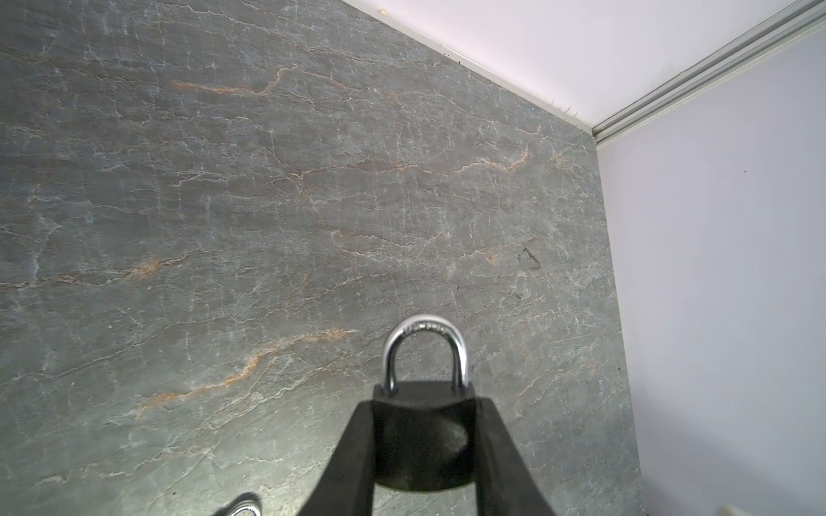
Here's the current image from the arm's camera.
1. In the actual world, the small dark padlock at 423,413 is how far from the silver shackle at 417,323?
0.023 metres.
2. Width of the small dark padlock at 423,413 please.
0.030 metres.
3. Work out how far the small dark padlock at 423,413 is from the camera's viewpoint.
0.083 metres.
